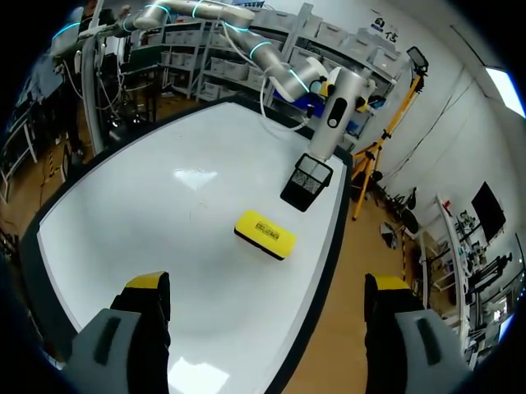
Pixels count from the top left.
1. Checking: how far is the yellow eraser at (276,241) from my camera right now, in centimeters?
29.9
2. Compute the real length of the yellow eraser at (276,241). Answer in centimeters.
10.8
